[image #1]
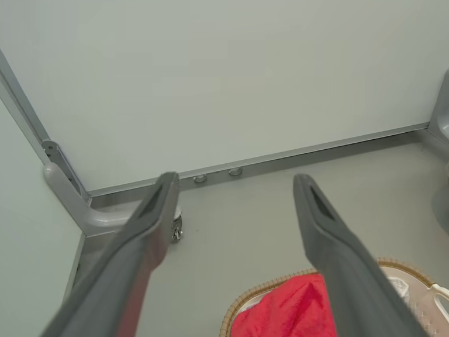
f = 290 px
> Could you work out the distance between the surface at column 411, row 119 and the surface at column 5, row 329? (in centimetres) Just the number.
93.5
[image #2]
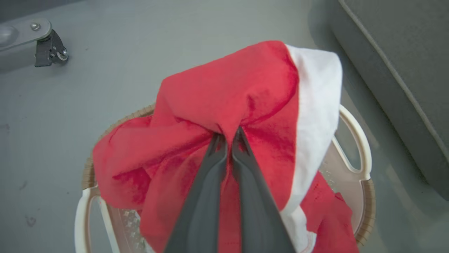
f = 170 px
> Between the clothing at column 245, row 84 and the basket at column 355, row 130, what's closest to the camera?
clothing
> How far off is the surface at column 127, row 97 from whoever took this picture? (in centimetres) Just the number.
34.5
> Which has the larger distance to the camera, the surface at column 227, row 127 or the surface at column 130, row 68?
surface at column 130, row 68
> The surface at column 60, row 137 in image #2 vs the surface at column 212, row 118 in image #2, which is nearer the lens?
surface at column 212, row 118 in image #2
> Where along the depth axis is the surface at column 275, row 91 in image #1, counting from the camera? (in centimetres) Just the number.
62.9
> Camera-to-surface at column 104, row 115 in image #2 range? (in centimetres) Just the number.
33.0
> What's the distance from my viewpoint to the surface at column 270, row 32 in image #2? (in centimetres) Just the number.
43.7
